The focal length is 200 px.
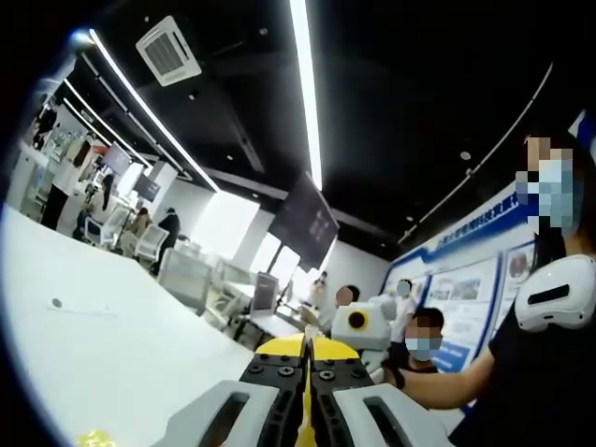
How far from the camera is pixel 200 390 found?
1.023ft

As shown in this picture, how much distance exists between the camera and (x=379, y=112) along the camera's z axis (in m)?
1.64

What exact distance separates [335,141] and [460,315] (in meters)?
2.35

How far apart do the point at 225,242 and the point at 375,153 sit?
13.964 ft

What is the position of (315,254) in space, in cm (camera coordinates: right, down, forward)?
(10.8, 19.1, 119.7)

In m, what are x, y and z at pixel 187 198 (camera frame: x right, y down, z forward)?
(-3.521, -0.867, 5.608)

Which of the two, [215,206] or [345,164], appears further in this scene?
[215,206]

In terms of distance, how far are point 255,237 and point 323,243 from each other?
4047mm

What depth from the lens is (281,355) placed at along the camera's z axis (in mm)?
73

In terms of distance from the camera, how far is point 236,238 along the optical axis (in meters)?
5.07

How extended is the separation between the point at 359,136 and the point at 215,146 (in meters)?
2.70

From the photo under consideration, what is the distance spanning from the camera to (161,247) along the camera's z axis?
9.229ft

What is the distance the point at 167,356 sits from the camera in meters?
0.37

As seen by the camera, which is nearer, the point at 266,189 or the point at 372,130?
the point at 372,130

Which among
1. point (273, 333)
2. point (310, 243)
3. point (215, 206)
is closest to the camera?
point (273, 333)

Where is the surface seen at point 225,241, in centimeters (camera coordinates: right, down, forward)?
(-195.8, 45.7, 505.1)

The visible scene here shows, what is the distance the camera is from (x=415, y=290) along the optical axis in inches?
93.12

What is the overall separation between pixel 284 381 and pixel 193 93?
10.029ft

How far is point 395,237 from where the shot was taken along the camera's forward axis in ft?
11.97

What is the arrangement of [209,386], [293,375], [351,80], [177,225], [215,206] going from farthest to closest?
[215,206], [177,225], [351,80], [209,386], [293,375]

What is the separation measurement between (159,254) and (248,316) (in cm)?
294.3

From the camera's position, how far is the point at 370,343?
204 millimetres

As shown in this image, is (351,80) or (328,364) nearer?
(328,364)
